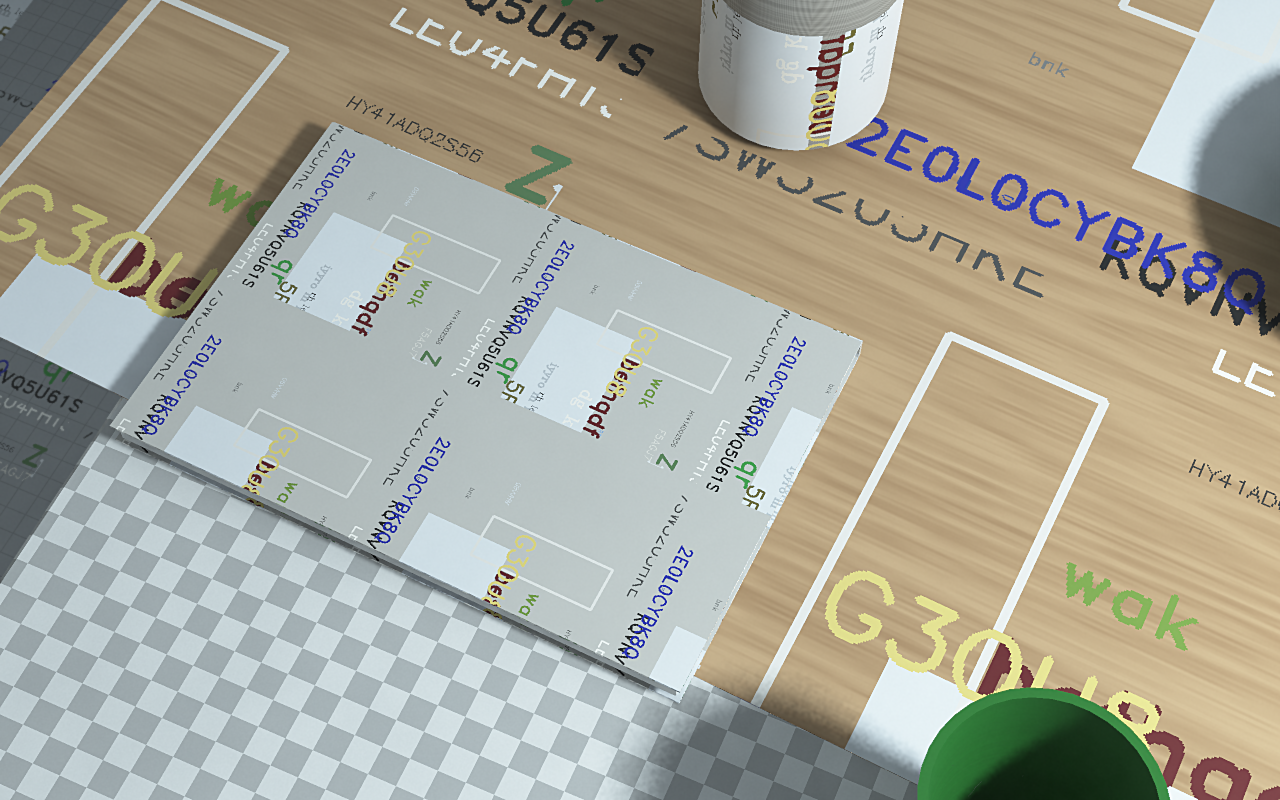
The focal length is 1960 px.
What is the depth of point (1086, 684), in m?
0.637
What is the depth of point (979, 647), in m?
0.643
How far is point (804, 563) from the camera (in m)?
0.658
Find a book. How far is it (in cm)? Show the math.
Pixel: (497, 404)
Endpoints: (226, 267), (772, 523)
Apparent span = √((772 − 226)² + (523 − 267)²) = 603 px
Physical span ≈ 21.7 cm
Distance = focal length × physical span ÷ apparent span = 1960 × 21.7 ÷ 603 = 70.5 cm
